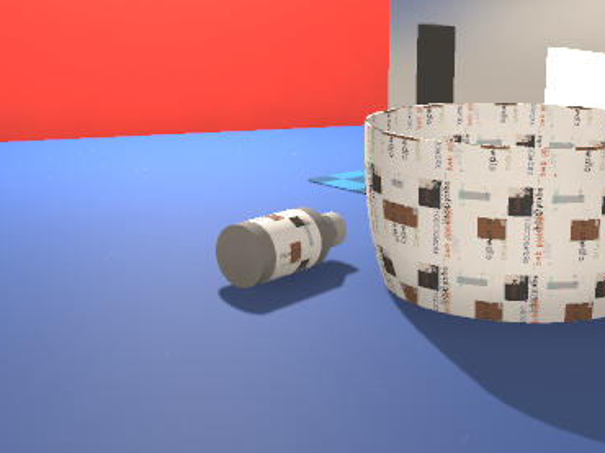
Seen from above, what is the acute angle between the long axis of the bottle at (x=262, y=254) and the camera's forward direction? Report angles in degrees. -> 40 deg
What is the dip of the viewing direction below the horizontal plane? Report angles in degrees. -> 13 deg
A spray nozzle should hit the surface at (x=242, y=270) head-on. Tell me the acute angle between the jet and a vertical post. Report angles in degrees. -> 90 deg
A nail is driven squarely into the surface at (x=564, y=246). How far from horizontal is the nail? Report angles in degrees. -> 6 deg
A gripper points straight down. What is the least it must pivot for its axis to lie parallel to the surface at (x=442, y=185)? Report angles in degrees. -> 1 deg
